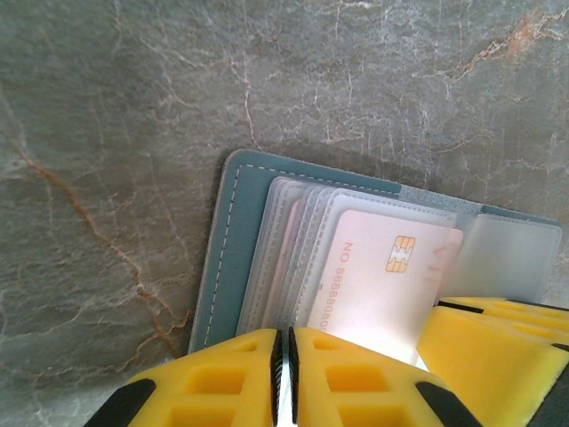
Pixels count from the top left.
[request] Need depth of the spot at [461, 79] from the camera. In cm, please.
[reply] 11.5 cm.
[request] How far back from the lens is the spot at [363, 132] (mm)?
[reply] 102 mm.
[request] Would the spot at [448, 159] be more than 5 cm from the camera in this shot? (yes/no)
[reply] Yes.
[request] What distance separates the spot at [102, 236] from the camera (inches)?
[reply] 3.0 in.
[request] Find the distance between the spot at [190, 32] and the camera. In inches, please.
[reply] 2.9 in.
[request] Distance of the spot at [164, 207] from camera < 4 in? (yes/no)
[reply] Yes.
